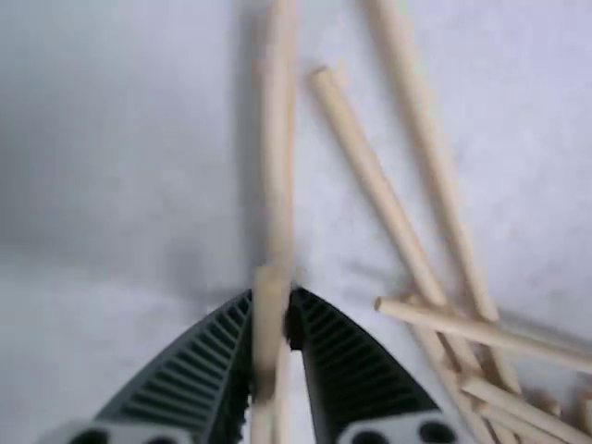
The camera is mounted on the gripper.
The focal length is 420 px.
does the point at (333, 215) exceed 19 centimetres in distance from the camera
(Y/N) N
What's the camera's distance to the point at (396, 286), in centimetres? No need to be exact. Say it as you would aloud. fourteen centimetres
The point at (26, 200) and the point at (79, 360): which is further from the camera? the point at (79, 360)
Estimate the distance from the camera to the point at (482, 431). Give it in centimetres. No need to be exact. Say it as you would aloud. sixteen centimetres
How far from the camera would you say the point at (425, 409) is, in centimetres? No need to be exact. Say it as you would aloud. eight centimetres
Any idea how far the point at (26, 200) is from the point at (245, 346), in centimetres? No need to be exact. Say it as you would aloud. seven centimetres
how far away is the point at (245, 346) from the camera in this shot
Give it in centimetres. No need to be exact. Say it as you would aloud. eleven centimetres
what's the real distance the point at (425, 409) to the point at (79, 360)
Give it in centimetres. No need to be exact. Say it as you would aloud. twelve centimetres
